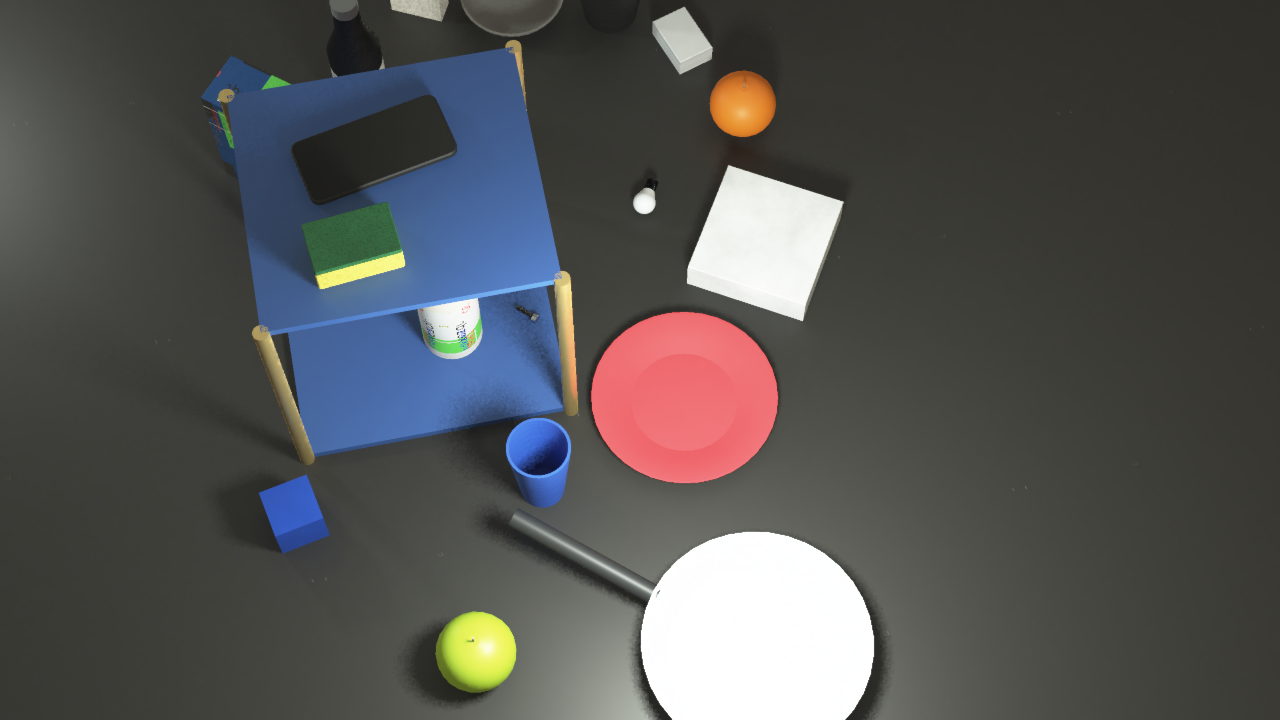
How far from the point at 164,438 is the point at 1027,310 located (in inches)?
38.24

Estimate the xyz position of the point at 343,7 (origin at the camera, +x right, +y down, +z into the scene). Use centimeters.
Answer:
(-31.9, -38.0, 230.3)

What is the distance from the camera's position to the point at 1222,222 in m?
2.46

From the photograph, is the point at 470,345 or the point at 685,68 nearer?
the point at 470,345

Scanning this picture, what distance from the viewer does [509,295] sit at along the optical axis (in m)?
2.41

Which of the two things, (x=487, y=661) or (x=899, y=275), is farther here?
(x=899, y=275)

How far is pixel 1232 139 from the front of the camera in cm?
250.5

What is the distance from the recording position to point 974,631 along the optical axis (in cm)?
225.6

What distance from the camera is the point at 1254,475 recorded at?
2330 mm

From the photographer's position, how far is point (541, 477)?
2205mm

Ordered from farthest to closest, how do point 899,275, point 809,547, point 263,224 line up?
point 899,275 → point 809,547 → point 263,224

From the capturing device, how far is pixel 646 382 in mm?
2370

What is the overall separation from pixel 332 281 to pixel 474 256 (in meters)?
0.14

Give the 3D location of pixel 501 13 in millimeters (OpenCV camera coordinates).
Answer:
(-166, -416, 2570)

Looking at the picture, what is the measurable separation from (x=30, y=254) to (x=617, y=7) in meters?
0.73

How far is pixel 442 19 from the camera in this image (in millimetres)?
2570

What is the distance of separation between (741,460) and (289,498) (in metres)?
0.48
